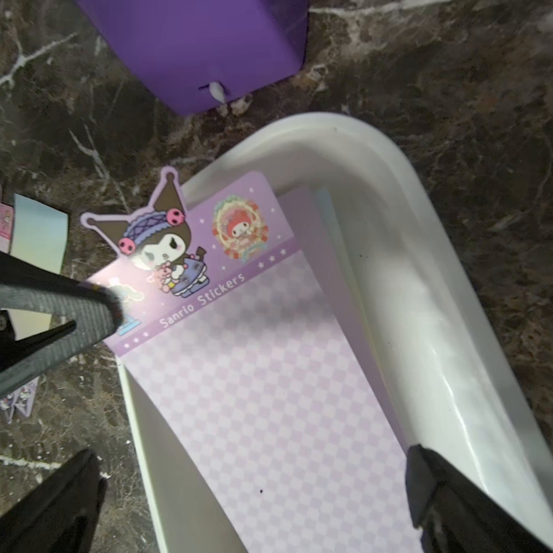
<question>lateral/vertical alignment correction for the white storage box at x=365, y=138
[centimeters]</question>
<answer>right by 4.1 cm / up by 8.1 cm</answer>
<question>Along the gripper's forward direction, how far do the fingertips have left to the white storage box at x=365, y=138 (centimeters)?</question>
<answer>6.4 cm</answer>
